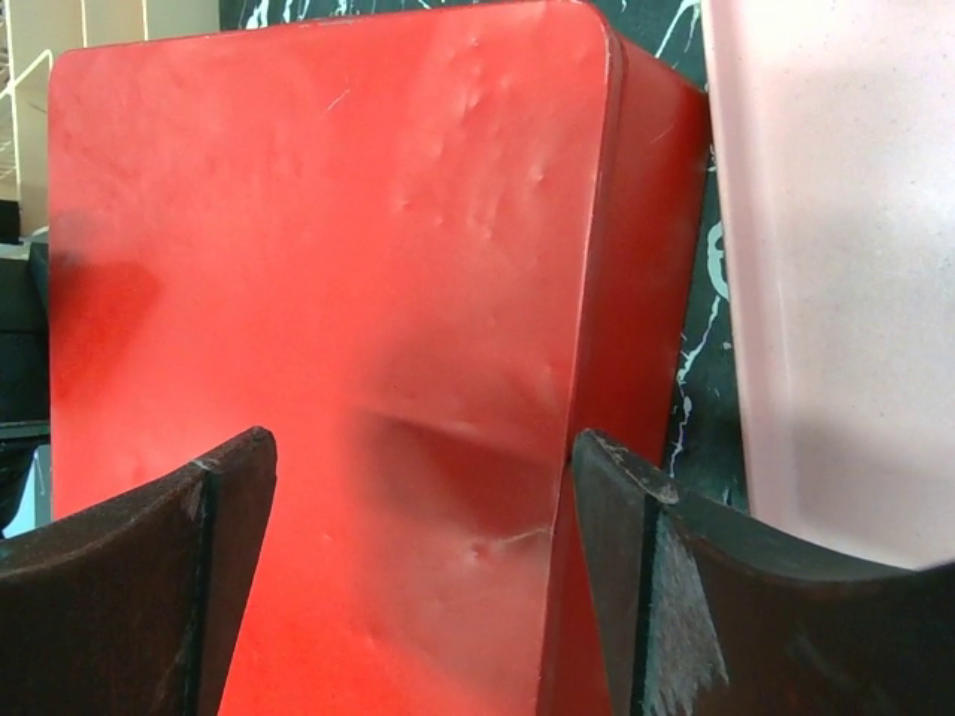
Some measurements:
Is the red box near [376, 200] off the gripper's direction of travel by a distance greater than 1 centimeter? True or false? true
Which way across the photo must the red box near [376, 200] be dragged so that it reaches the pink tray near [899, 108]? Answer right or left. right
